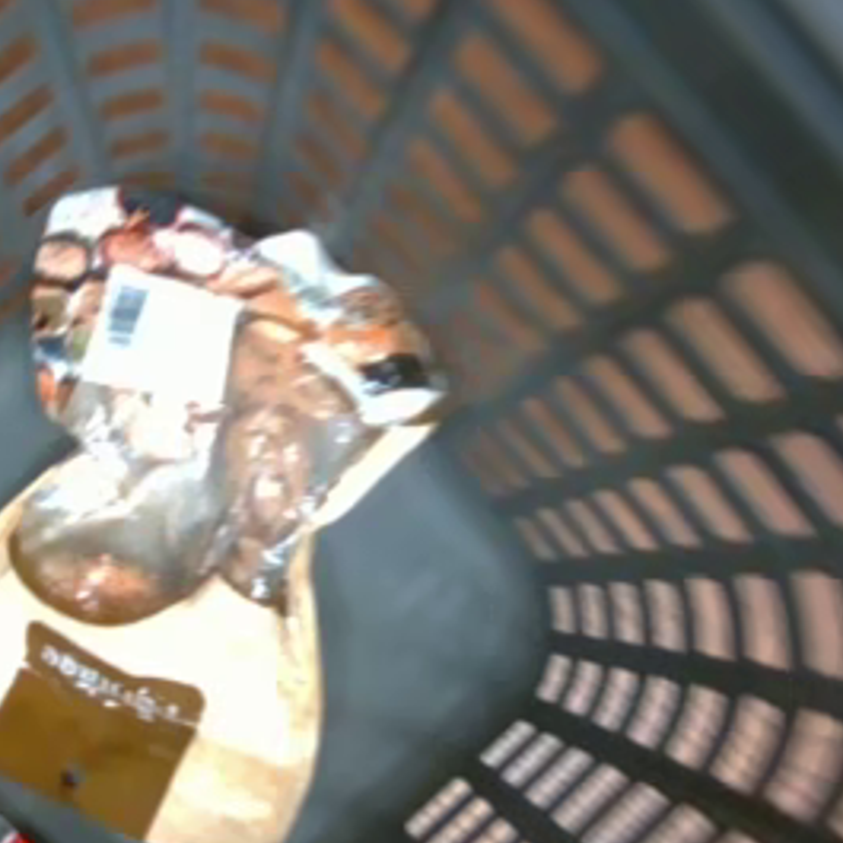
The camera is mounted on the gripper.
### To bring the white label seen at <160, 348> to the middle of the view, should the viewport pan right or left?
left

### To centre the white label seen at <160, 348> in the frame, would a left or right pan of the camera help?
left

